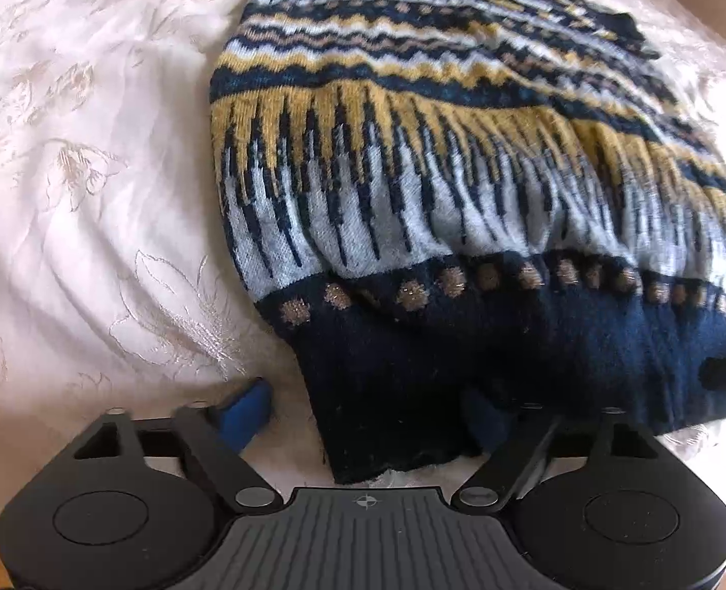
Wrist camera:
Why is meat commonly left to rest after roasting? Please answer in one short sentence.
Resting helps the meat to retain its juices when it is carved.
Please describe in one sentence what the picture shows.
A dark gripper is positioned near a patterned knitted garment in navy, mustard and grey, which lies on a pale embroidered cloth.
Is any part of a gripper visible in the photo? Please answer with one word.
Yes
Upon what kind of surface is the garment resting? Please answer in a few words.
A pale, embroidered fabric cover.
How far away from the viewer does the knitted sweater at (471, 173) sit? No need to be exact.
14 centimeters
